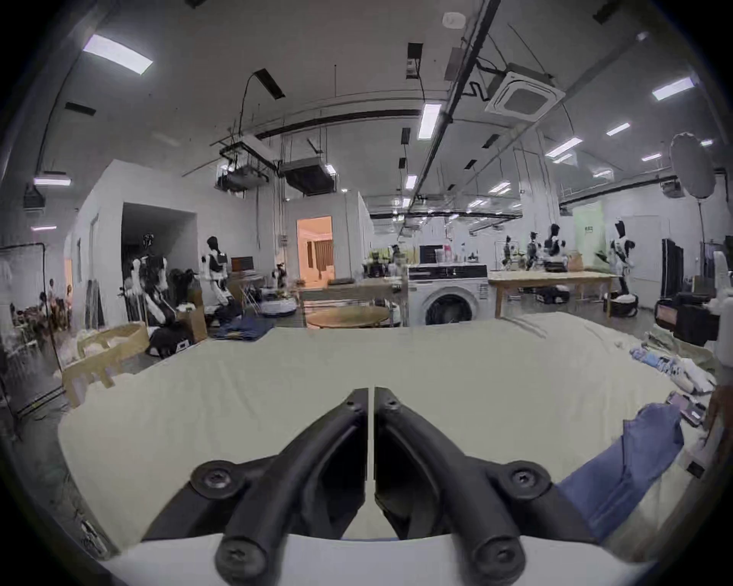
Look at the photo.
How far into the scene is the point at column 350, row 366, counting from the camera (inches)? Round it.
26
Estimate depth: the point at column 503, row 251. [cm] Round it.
592
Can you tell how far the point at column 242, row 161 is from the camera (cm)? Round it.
449
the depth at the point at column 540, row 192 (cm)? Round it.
476
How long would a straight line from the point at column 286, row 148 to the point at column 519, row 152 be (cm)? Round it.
734
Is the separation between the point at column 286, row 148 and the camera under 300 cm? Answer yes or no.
no
